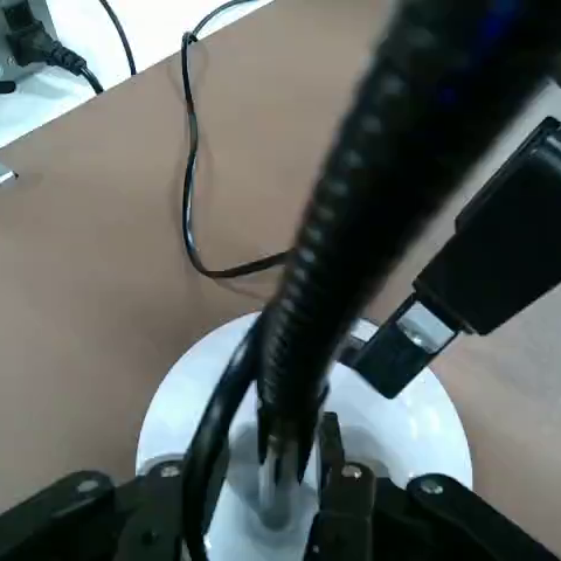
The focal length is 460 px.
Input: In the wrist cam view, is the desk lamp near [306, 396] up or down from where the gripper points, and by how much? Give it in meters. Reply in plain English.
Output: Moving 0.035 m up aligns it.
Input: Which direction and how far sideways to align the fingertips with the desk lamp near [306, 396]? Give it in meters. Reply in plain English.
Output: From here, 0.011 m to the right.
